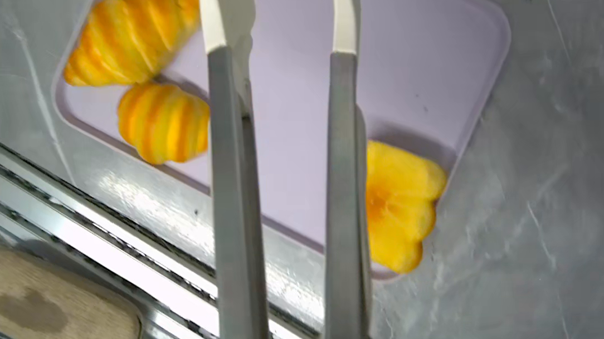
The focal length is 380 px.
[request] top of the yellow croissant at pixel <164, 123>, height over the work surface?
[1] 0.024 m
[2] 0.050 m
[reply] 2
